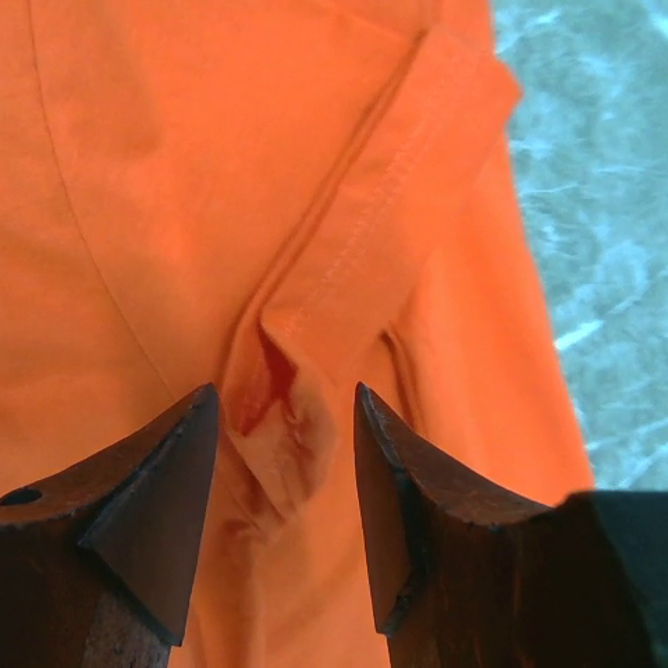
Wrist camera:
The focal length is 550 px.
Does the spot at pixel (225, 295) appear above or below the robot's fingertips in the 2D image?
above
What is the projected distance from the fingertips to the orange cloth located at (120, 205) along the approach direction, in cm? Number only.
3.8
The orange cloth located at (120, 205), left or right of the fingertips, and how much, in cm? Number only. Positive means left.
+4.4
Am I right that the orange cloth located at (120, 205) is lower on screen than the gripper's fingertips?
no
